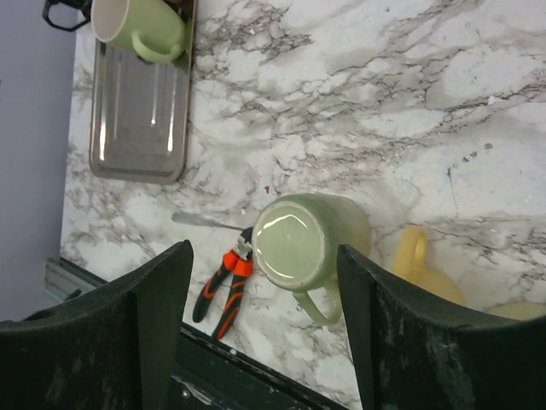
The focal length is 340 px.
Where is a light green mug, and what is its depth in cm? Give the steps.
Pixel: (147, 27)
Opposite edges: (94, 31), (187, 31)
Span in the image = 187 - 94 = 93 px
Actual span ≈ 11.7 cm
Distance from the camera = focal length · actual span / span in the image = 340 · 11.7 / 93 = 42.8 cm
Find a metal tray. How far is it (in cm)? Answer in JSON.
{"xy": [139, 115], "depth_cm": 54.0}
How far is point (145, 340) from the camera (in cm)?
9.6
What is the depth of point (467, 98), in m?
0.281
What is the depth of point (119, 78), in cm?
57.2
